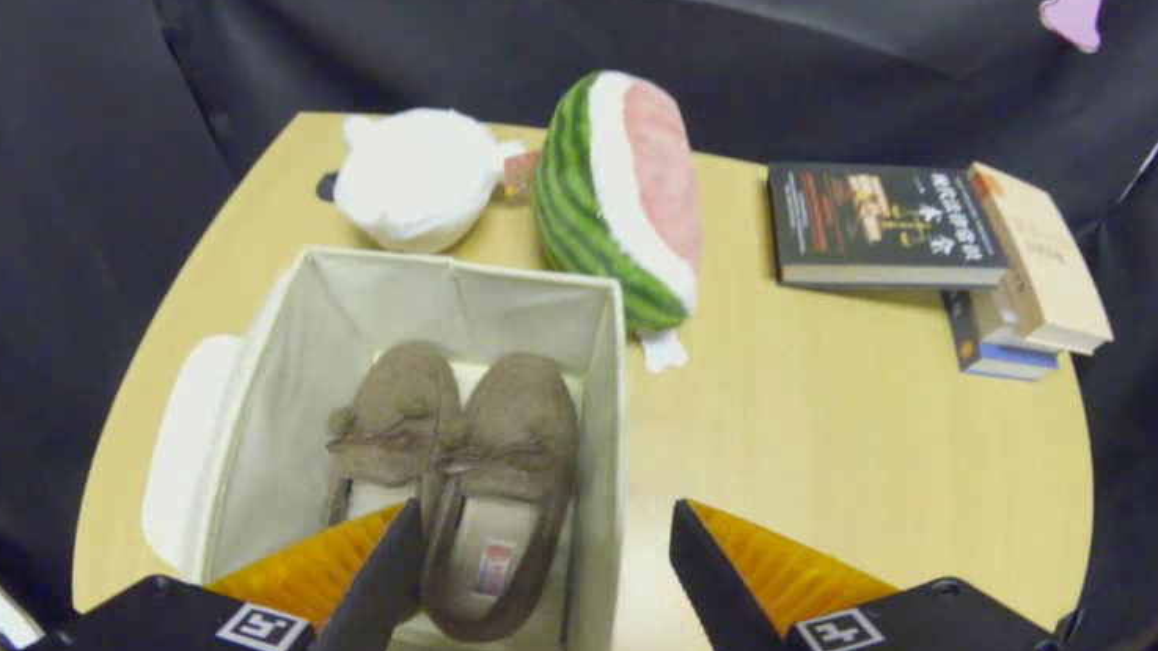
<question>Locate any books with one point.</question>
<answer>(x=932, y=244)</answer>
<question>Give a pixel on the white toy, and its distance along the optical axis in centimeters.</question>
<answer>(x=415, y=175), 42.4 cm</answer>
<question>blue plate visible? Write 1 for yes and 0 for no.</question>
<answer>0</answer>
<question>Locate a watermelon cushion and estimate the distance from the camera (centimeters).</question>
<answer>(x=619, y=195), 38.3 cm</answer>
